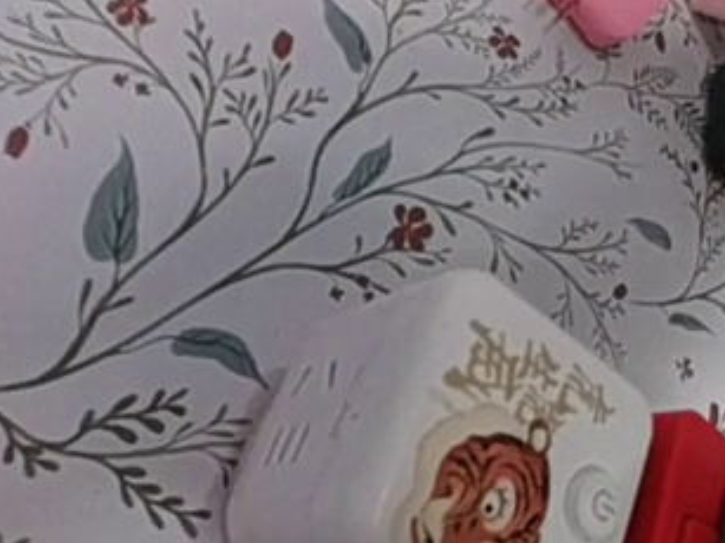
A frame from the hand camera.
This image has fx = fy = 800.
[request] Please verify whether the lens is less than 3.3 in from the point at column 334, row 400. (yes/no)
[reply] no
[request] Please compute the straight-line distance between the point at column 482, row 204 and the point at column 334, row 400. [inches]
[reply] Looks like 5.1 in.
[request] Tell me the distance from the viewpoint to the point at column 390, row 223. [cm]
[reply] I'd say 23.6 cm.
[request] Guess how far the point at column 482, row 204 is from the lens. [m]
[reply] 0.257 m.
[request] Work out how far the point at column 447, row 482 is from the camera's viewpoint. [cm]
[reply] Approximately 12.1 cm.
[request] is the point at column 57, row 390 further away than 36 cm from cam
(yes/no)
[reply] no
